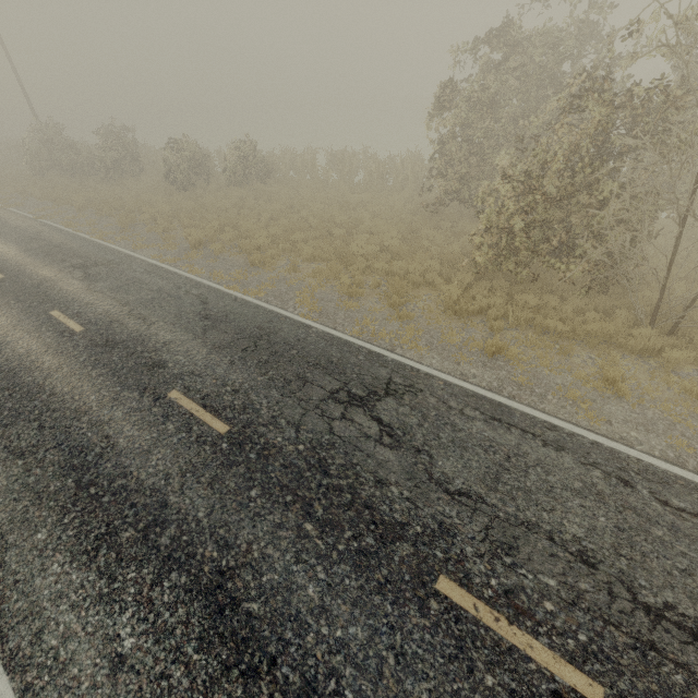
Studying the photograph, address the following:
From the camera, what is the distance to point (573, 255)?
31.0 ft

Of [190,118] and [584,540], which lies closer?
[584,540]

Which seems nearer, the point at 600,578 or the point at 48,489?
the point at 600,578

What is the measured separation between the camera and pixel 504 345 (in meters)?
7.89

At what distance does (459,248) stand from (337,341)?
7409 mm

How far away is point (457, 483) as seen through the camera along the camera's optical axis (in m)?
5.34

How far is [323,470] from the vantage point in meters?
5.58

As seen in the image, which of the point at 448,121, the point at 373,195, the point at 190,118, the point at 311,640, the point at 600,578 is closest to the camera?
the point at 311,640

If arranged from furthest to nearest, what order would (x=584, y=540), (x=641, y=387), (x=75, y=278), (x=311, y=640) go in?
(x=75, y=278) > (x=641, y=387) > (x=584, y=540) > (x=311, y=640)

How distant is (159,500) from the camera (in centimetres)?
531

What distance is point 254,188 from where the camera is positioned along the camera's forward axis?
20.4 metres

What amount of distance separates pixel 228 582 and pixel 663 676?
4831 mm

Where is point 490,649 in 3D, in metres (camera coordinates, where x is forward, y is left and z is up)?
(3.79, -1.53, -3.26)

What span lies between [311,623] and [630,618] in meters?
3.64

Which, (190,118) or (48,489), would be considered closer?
(48,489)

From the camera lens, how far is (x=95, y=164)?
2567 cm

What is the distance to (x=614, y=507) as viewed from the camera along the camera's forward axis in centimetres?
500

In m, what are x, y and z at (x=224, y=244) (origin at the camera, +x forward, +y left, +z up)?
(13.62, 4.87, 4.06)

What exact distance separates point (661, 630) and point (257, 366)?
7.21 meters

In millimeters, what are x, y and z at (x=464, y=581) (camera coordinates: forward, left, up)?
(4297, -1417, -2867)

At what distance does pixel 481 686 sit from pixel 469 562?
1169mm

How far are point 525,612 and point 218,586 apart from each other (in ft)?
12.1
